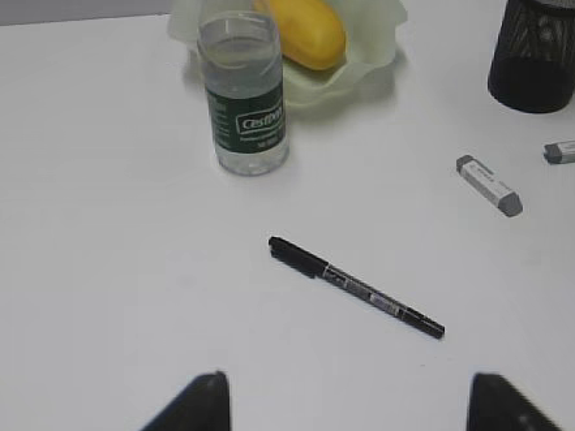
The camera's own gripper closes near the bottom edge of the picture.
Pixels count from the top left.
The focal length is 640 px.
* **forward reach from fingertips to the bottle:** 35.4 centimetres
* **the eraser at 472,169 horizontal side vs hand:** right
* **the bottle lateral position vs fingertips:** 6.7 centimetres left
* **fingertips to the eraser at 472,169 along approach axis:** 40.0 centimetres
* **wrist cam up-down from the tool axis to the bottle:** 3.4 centimetres up
